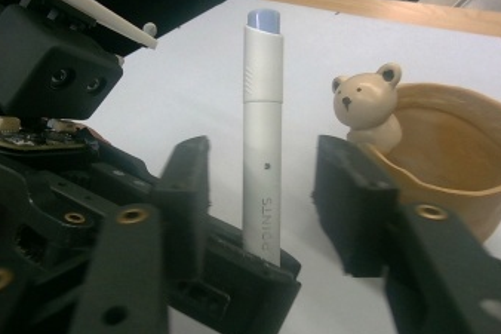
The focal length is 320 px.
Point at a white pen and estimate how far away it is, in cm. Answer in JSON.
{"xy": [263, 36], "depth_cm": 9.4}
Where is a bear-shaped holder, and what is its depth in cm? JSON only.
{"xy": [365, 92], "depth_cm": 13.6}
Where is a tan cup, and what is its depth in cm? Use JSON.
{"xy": [463, 162], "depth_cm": 17.5}
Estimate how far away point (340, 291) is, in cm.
17.9
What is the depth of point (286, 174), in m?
0.247
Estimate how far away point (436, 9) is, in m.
0.420
